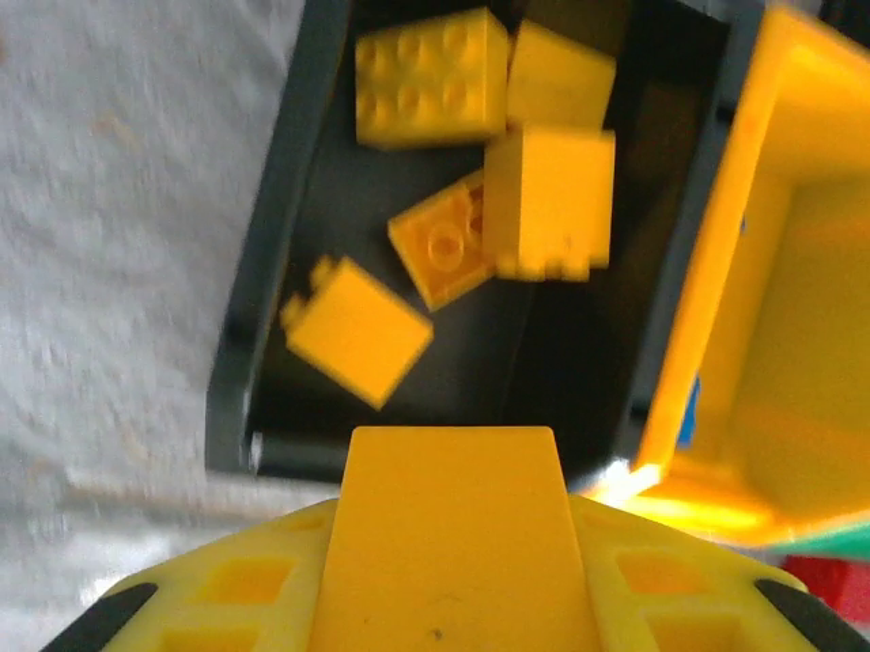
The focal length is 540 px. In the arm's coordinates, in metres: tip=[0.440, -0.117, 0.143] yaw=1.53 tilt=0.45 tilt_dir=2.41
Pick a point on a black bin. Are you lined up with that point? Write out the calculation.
Black bin: at (265, 272)
Going straight down, the gripper lands at: (369, 405)
Gap right in the picture ≈ -0.031 m
Gap up in the picture ≈ 0.044 m
Picture right, in the arm's axes = (cos(yaw), sin(yaw)) = (cos(1.53), sin(1.53)) = (0.041, 0.999)
Picture up, in the arm's axes = (-sin(yaw), cos(yaw)) = (-0.999, 0.041)
Move = gap right · picture right + gap up · picture up = -0.031 · (0.041, 0.999) + 0.044 · (-0.999, 0.041) = (-0.045, -0.029) m
Goal = tip + move = (0.440, -0.117) + (-0.045, -0.029) = (0.395, -0.146) m
Distance to move = √((-0.045)² + (-0.029)²) = 0.054 m
Lined up (within 0.02 m)? 0.054 ≥ 0.02, so no
